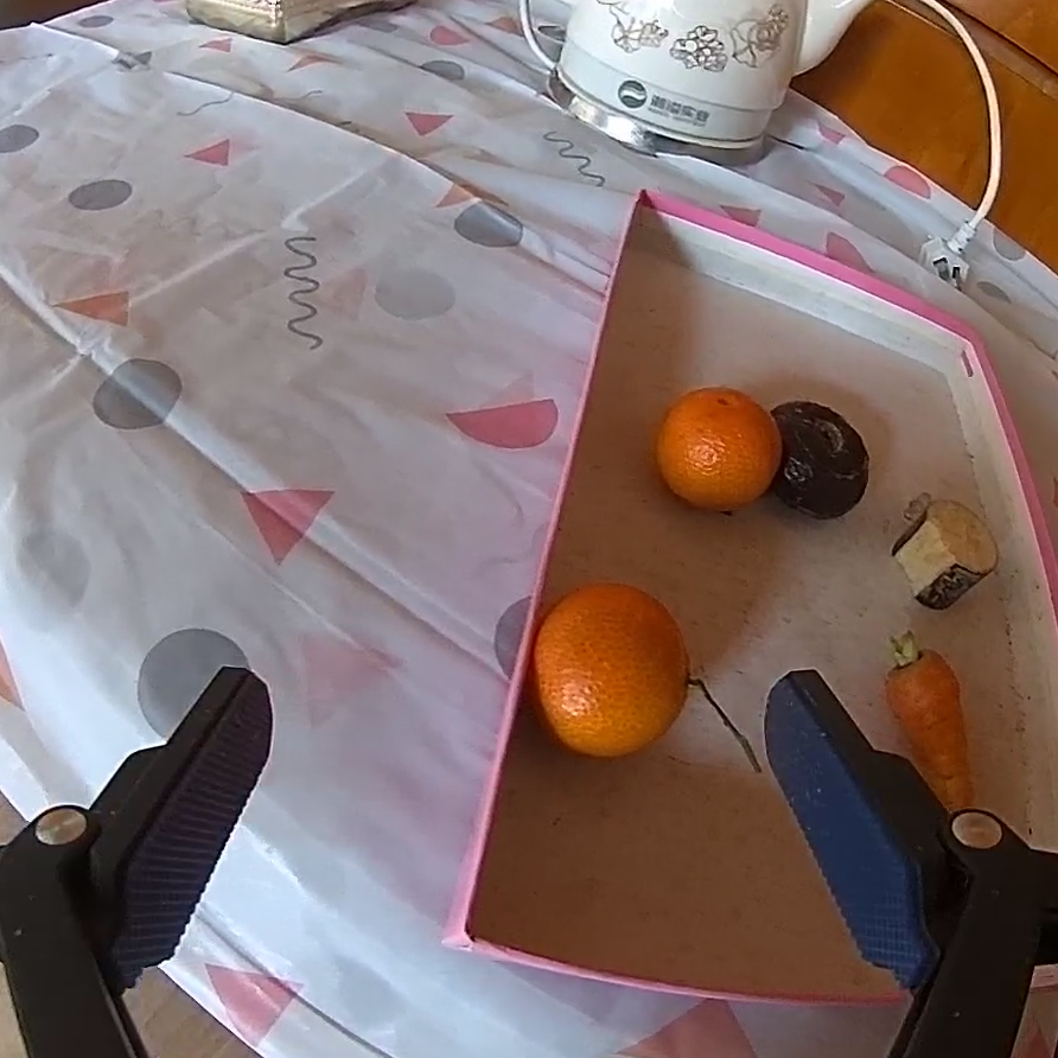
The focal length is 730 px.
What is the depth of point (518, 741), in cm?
16.8
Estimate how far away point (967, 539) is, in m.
0.22
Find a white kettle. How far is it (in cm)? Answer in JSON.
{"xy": [696, 20], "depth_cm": 34.3}
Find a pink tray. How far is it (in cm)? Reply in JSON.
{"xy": [663, 866], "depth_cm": 15.6}
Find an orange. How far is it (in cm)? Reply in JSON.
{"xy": [611, 652], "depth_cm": 14.9}
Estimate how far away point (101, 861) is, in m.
0.06
